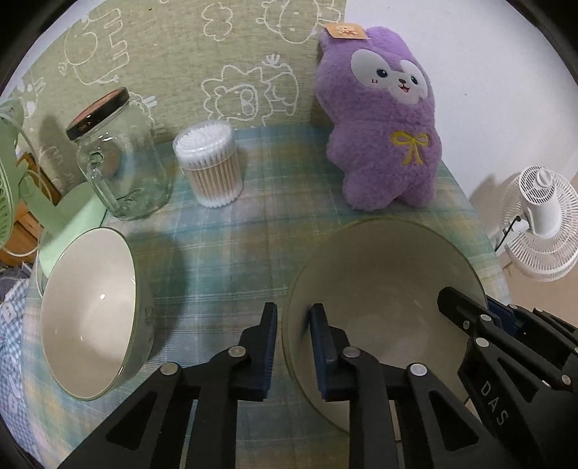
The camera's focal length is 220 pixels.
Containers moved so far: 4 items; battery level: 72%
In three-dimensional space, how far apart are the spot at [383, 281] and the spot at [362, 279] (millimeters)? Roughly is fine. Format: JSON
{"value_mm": 17}
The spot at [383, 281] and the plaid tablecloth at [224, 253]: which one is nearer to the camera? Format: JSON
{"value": "spot at [383, 281]"}
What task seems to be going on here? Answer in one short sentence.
A black gripper seems to be reaching for or handling the white container in front of it.
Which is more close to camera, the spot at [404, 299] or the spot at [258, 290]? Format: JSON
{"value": "spot at [404, 299]"}
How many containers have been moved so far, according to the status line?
4 items
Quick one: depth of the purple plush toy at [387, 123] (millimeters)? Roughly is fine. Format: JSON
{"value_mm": 157}
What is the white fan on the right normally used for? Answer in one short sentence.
It is used to blow air to cool people or a room.
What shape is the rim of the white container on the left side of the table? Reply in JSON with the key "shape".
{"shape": "round"}
